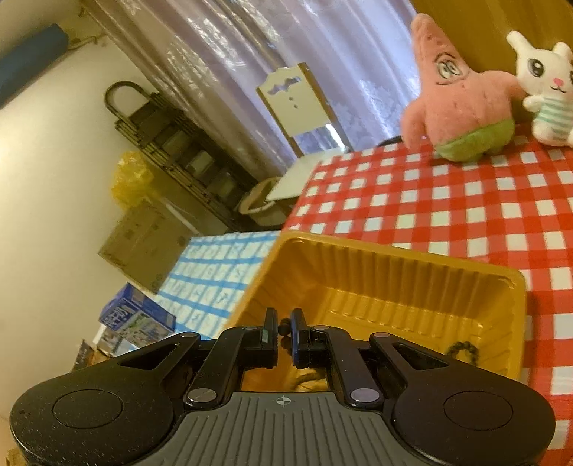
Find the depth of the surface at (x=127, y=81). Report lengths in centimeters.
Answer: 174.6 cm
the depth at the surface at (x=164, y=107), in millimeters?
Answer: 1931 mm
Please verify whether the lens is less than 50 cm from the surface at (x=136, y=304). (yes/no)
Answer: no
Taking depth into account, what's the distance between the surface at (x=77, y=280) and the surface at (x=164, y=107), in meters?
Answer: 1.466 m
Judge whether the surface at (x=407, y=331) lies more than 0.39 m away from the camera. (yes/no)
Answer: no
